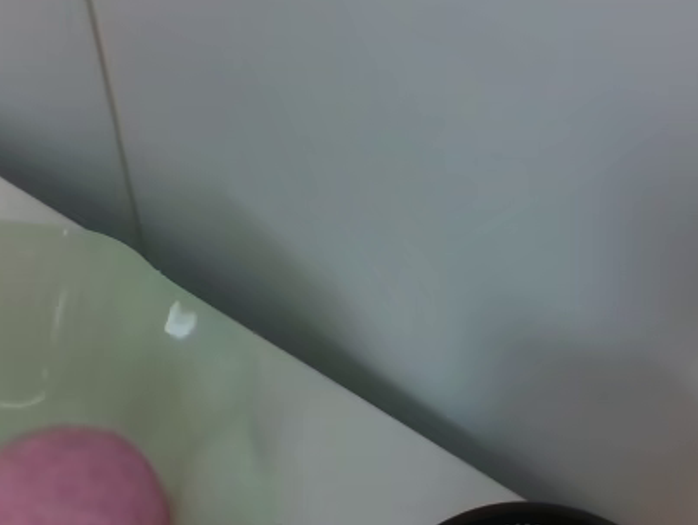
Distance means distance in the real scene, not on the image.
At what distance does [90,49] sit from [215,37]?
0.078 metres

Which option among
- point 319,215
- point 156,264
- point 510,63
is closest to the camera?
point 510,63

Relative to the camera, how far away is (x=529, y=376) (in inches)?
13.76

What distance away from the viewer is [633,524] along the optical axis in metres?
0.365

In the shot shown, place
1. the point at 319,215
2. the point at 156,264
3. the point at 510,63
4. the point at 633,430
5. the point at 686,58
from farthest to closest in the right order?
the point at 156,264 → the point at 319,215 → the point at 633,430 → the point at 510,63 → the point at 686,58

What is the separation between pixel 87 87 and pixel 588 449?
0.237 metres

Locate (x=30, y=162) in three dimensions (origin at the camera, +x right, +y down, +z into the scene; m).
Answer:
(-0.149, -0.047, 0.494)

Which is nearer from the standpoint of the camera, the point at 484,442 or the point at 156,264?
the point at 484,442

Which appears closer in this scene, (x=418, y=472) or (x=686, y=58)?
(x=686, y=58)

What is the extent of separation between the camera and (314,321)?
42.1 cm

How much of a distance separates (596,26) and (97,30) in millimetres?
209

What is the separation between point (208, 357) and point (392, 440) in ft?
0.260

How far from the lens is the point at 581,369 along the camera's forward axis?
33.0cm

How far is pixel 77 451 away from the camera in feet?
1.038

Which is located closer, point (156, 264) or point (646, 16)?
point (646, 16)

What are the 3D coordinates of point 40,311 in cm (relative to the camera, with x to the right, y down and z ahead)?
(-11.2, 1.8, 38.1)

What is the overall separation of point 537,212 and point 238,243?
0.158 m

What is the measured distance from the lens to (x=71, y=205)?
0.499 metres

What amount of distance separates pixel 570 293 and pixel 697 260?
0.047 meters

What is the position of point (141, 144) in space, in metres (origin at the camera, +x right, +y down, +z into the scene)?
(-0.083, -0.047, 0.423)

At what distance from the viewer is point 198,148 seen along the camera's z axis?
0.396 meters

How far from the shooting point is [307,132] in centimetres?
34.6

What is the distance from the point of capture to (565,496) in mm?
382
